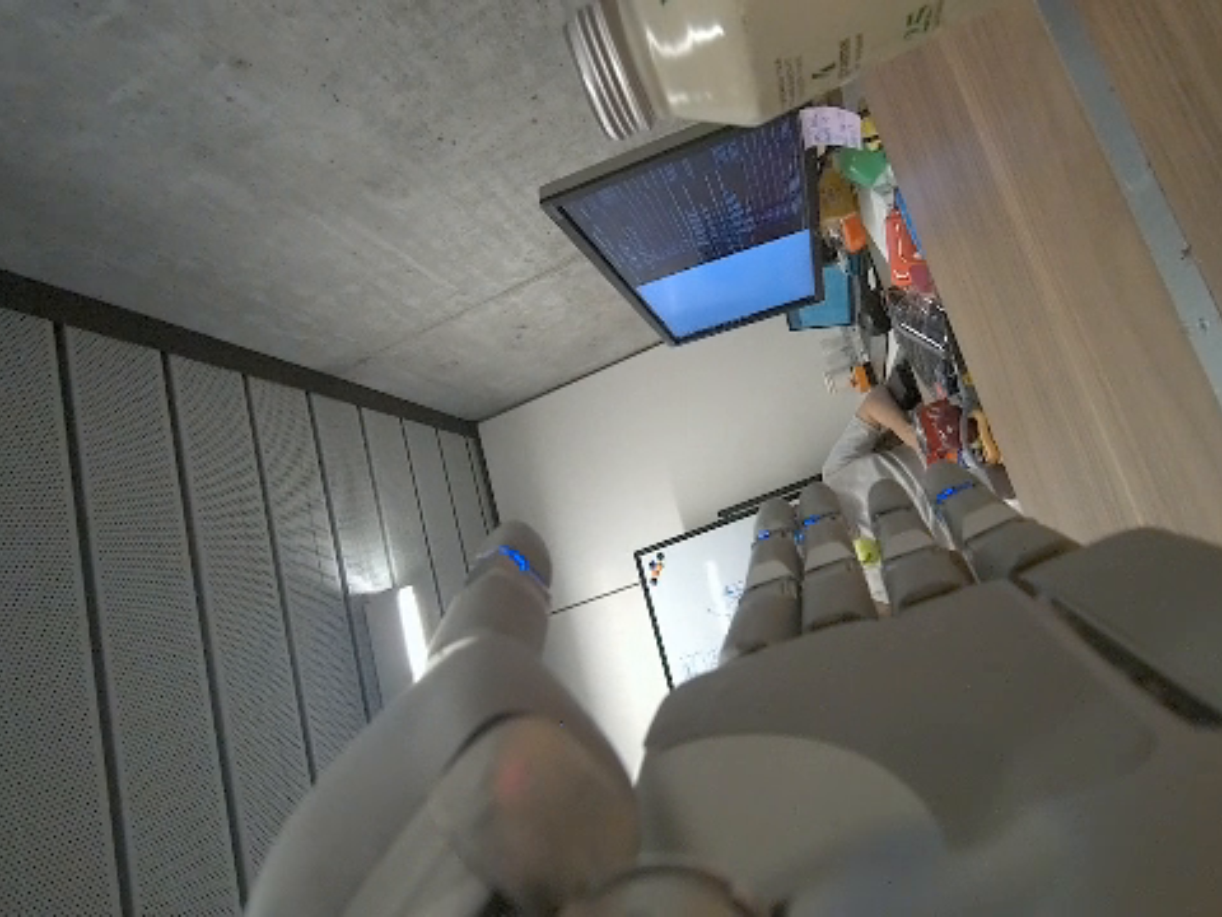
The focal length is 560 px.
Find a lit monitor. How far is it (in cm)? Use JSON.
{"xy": [701, 217], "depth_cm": 89.0}
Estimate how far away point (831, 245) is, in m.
1.518
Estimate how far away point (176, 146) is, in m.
1.047
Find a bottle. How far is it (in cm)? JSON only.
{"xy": [739, 52], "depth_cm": 16.7}
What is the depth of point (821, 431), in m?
2.220
